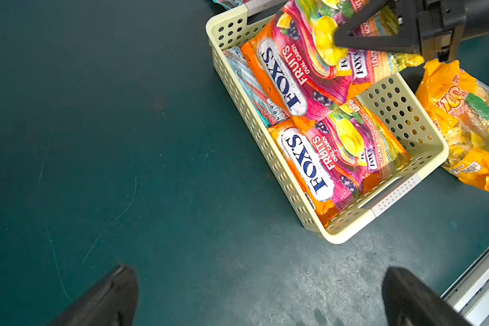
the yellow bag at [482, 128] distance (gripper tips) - 0.45 metres
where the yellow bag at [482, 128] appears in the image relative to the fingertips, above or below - above
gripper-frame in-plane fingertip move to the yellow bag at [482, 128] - 0.33 metres right / 0.08 metres down
